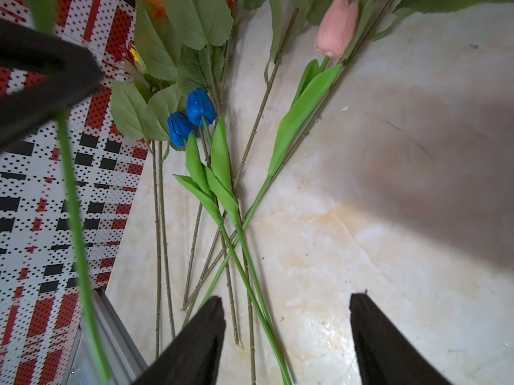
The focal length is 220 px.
Query: Would you say the pink tulip seen at (336, 28) is less than 10in from the gripper's fingertips?
Result: Yep.
Query: Would you say the crossed stems seen at (242, 240) is less than 4.5in from the gripper's fingertips?
Result: Nope.
